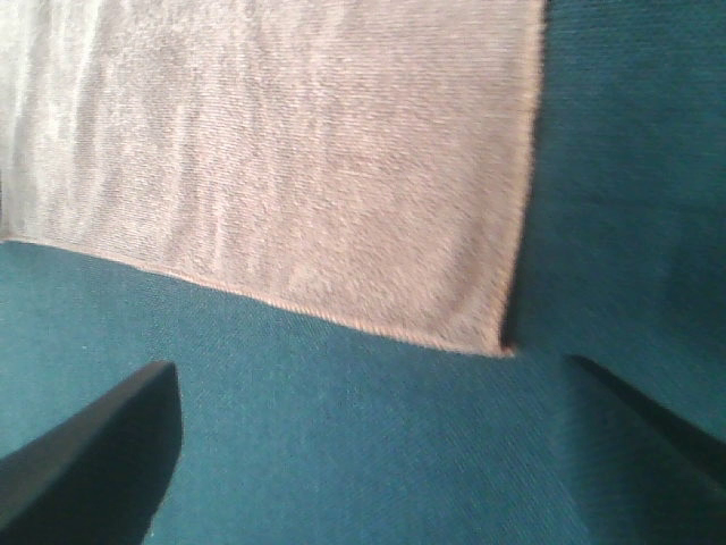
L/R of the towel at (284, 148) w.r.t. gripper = Left
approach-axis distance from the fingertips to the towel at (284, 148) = 11.0 cm
